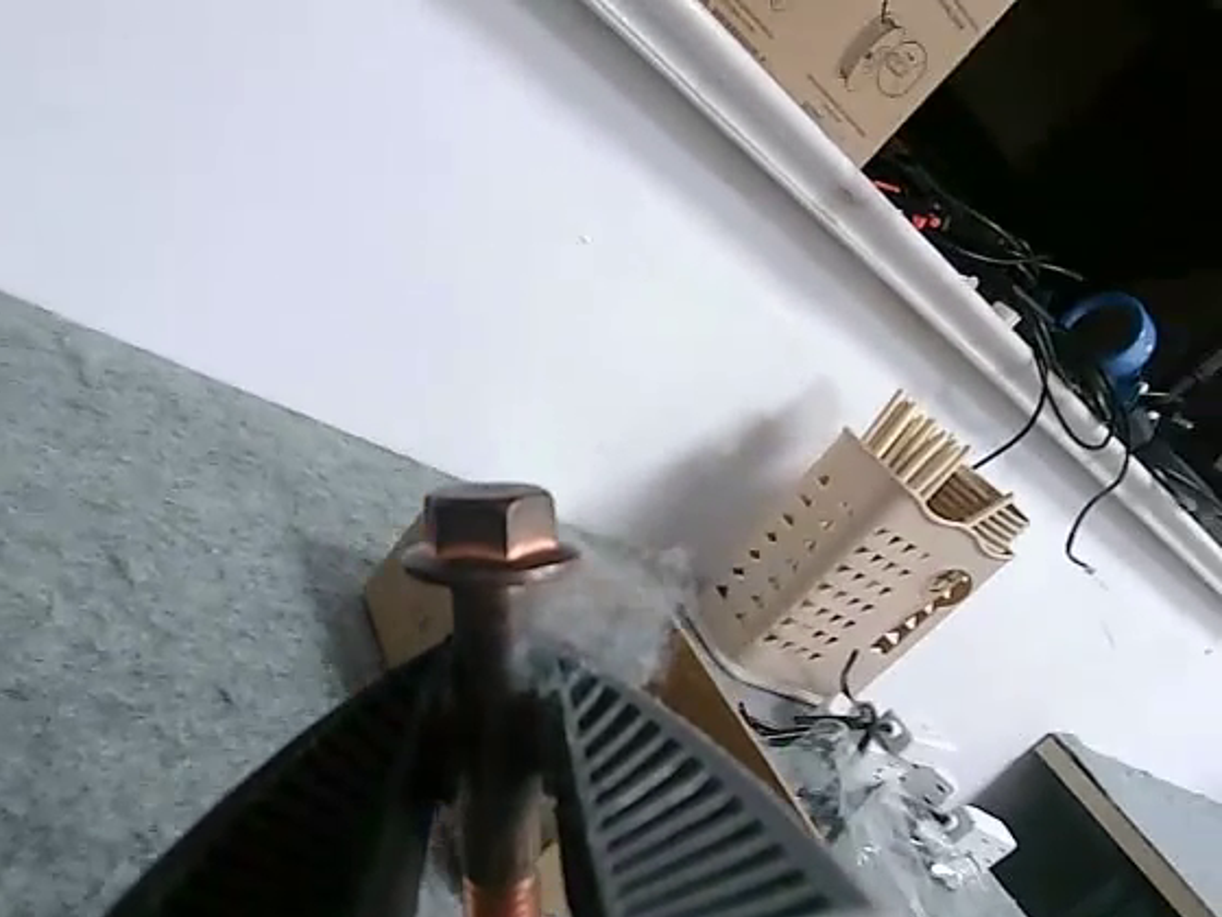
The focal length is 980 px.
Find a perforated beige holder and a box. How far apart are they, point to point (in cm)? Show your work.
Perforated beige holder: pixel (889, 533), depth ≈ 54.9 cm
Box: pixel (860, 64), depth ≈ 52.3 cm
Offset in the image plane ≈ 24.9 cm
Depth offset = 54.9 - 52.3 = 2.6 cm
Distance = sqrt(offset in the image plane^2 + depth offset^2) = sqrt(24.9^2 + 2.6^2) = 25.0 cm
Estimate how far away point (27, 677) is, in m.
0.268
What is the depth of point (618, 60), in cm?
44.6
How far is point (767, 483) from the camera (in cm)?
67.1
